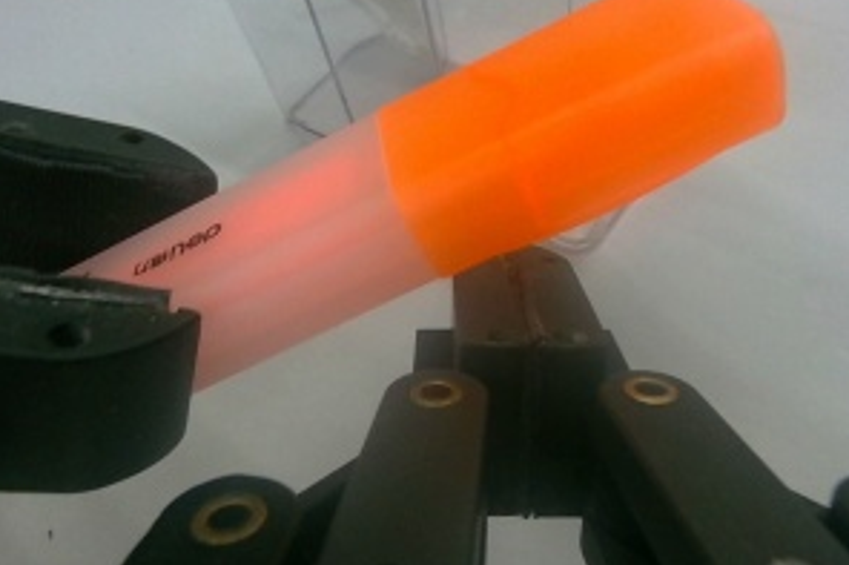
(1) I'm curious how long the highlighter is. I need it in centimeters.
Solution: Roughly 5.8 centimeters.
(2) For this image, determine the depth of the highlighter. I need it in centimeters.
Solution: Roughly 5.5 centimeters.
